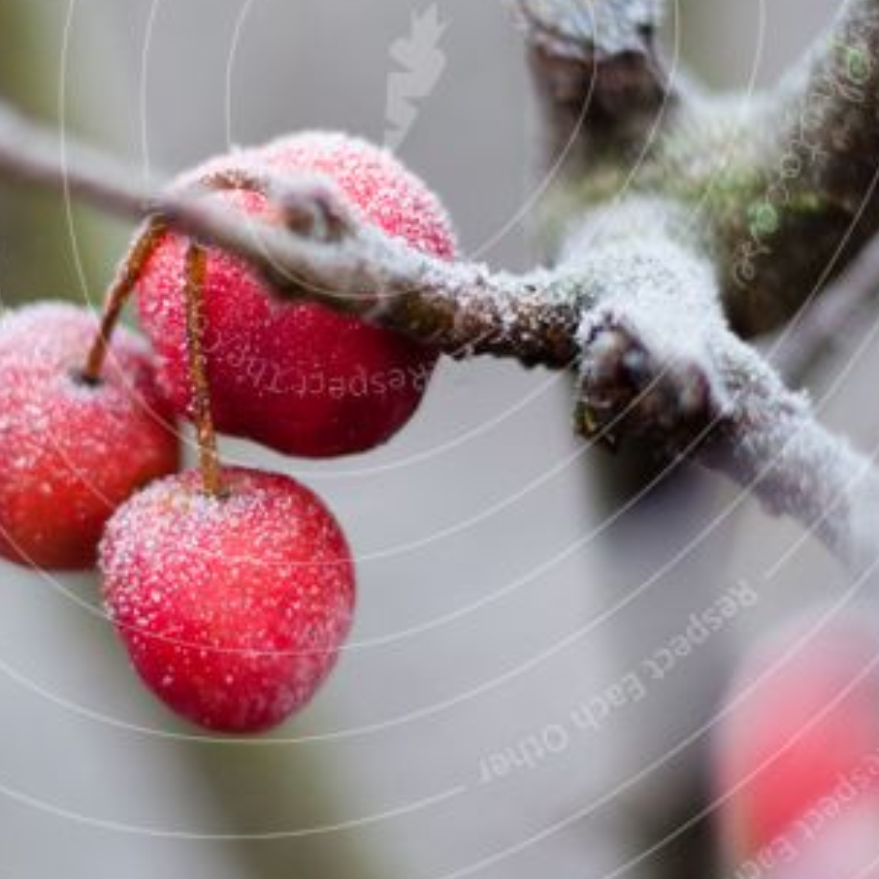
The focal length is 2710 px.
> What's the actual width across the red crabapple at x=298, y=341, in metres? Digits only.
0.015
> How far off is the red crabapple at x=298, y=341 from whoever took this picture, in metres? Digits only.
0.133
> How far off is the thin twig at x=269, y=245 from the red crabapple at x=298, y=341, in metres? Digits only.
0.015
